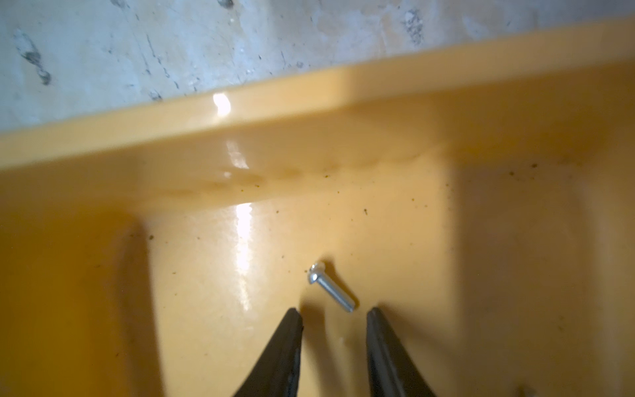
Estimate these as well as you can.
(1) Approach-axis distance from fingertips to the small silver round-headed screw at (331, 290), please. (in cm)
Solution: Something like 0.6 cm.
